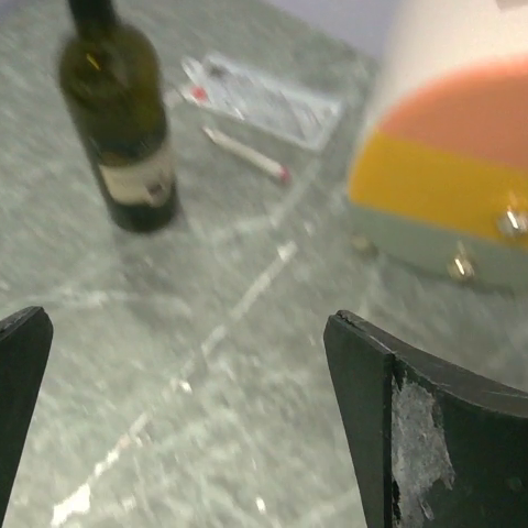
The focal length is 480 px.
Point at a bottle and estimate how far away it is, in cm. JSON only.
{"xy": [108, 68], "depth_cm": 31.2}
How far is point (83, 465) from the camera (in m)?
0.397
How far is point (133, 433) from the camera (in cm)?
40.7
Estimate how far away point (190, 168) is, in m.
0.524
